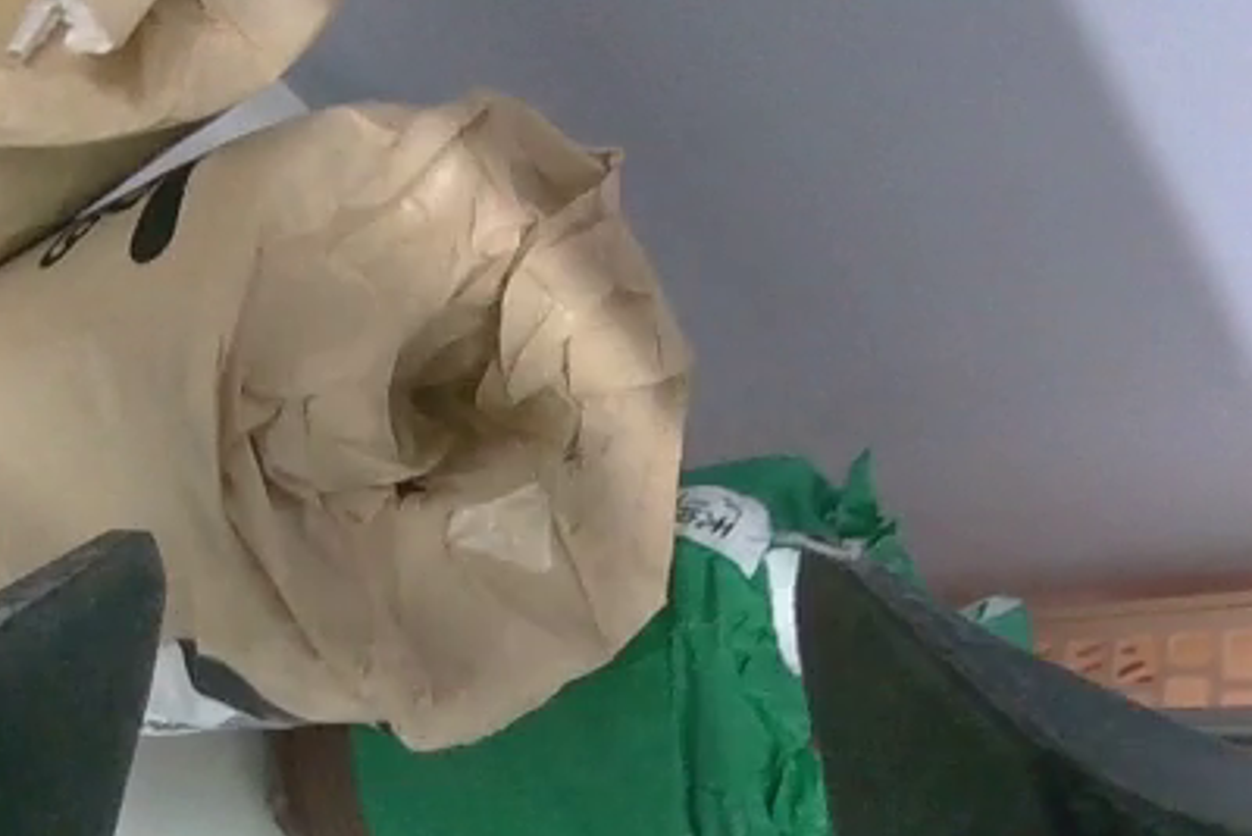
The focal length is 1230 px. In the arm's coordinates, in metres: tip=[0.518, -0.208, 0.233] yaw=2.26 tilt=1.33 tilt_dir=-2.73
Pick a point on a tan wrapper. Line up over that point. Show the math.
Tan wrapper: pixel (361, 361)
Spot straight below the gripper: (317, 612)
Offset right in the picture ≈ -0.004 m
Offset up in the picture ≈ 0.034 m
Picture right, in the arm's axes = (cos(yaw), sin(yaw)) = (cos(2.26), sin(2.26)) = (-0.636, 0.772)
Picture up, in the arm's axes = (-sin(yaw), cos(yaw)) = (-0.772, -0.636)
Move = offset right * picture right + offset up * picture up = -0.004 * (-0.636, 0.772) + 0.034 * (-0.772, -0.636) = (-0.024, -0.025) m
Goal = tip + move = (0.518, -0.208) + (-0.024, -0.025) = (0.494, -0.233) m
Distance to move = sqrt((-0.024)^2 + (-0.025)^2) = 0.035 m
Lined up to begin with (within 0.02 m)? 0.035 >= 0.02, so no
